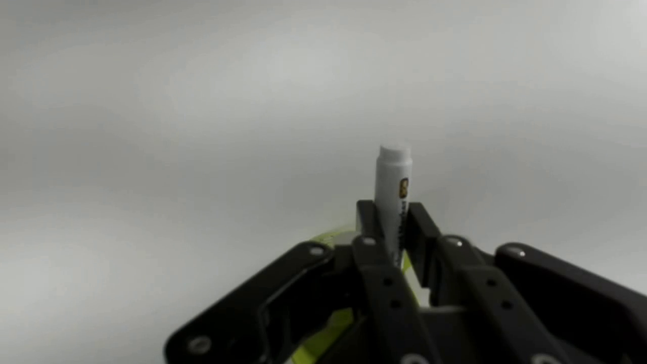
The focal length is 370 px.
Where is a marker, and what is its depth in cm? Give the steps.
Pixel: (394, 160)
Edges: (375, 203), (408, 206)
Span in the image = √((408 - 375)² + (206 - 203)²) = 33 px
True span ≈ 1.4 cm
Distance = focal length × true span / span in the image = 370 × 1.4 / 33 = 15.7 cm
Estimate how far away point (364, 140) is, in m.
0.315
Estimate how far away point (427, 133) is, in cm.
32.1
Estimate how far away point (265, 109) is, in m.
0.305
